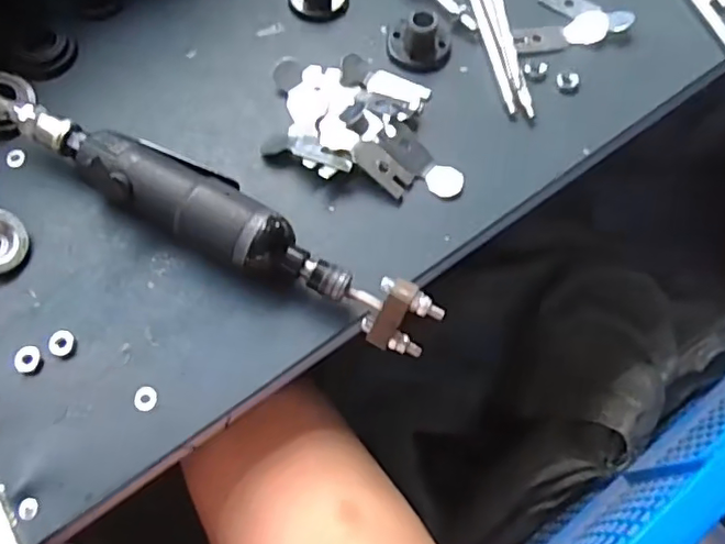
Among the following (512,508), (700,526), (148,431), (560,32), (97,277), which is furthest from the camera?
(512,508)

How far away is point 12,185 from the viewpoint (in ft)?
1.248

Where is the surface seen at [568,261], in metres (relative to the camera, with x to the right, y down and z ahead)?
(0.216, -0.011, 0.709)

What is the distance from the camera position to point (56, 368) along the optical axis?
13.29 inches

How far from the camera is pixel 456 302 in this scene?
0.698 m

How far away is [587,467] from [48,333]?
54.1cm

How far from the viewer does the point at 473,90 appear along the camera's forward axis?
0.436 m

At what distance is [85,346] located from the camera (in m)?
0.346

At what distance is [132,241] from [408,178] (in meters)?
0.175

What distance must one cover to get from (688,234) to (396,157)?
820mm

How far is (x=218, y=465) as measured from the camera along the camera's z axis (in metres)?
0.382

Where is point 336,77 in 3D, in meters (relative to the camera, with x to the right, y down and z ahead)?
(-0.019, -0.130, 0.422)

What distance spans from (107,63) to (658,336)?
1.897 feet

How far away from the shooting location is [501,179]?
1.343ft

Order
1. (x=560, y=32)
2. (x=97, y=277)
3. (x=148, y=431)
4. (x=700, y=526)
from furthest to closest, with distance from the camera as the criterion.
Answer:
(x=560, y=32), (x=700, y=526), (x=97, y=277), (x=148, y=431)

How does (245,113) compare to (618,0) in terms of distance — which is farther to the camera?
(618,0)

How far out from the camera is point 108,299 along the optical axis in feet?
1.171

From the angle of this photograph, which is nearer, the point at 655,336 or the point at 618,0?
the point at 618,0

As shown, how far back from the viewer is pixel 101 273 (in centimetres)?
36.3

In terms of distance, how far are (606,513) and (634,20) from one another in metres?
0.405

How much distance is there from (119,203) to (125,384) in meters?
0.103

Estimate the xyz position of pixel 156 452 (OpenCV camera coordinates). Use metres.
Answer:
(-0.113, 0.099, 0.328)

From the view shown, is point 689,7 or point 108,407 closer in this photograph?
point 108,407
